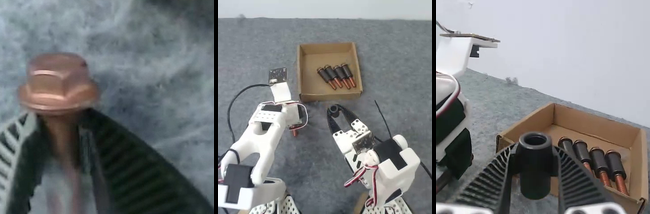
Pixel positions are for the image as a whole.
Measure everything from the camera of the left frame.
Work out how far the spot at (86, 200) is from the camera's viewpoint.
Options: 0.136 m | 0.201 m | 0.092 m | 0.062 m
0.136 m
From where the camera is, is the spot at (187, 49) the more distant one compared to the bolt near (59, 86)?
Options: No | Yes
Yes
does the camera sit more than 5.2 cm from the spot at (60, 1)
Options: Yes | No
Yes
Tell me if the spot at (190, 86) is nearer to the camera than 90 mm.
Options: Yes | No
No
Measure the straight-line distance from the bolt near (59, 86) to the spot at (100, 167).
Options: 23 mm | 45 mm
23 mm
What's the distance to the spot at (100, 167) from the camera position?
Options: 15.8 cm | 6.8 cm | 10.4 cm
10.4 cm
